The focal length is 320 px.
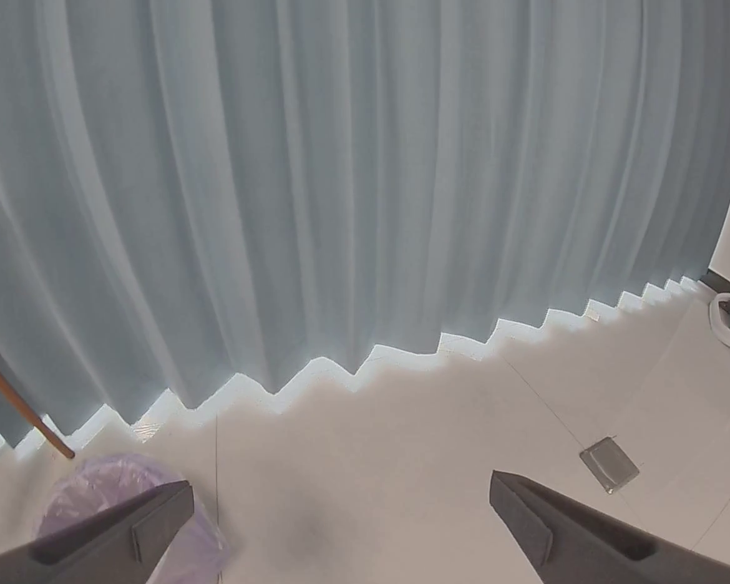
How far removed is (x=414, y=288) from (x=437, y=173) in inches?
10.51

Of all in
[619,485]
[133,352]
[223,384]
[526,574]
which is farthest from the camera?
[223,384]

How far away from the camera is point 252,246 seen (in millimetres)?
571

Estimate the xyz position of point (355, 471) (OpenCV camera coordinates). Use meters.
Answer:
(-0.015, 0.361, 0.591)

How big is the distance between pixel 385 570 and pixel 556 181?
889mm

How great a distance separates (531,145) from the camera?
2.109ft

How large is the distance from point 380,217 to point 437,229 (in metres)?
0.127

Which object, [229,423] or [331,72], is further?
[229,423]

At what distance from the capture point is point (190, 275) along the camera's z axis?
62.0cm

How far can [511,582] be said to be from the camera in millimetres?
382

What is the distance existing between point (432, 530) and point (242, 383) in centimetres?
59.0

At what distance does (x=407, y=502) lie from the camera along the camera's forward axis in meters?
0.529

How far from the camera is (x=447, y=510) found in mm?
510

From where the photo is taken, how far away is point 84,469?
319 millimetres

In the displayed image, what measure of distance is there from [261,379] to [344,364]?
0.691 feet

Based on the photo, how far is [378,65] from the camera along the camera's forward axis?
0.501 meters

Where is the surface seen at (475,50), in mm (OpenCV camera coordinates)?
(210, -452, 519)

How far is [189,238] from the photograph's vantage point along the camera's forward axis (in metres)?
0.599

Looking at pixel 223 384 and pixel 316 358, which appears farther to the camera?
pixel 316 358

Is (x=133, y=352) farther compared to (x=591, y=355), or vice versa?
(x=591, y=355)

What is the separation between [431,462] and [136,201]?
0.754 meters

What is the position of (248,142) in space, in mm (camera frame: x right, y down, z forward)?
(-191, -253, 498)

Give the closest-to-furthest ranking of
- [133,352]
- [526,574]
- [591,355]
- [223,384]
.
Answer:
[526,574]
[133,352]
[223,384]
[591,355]
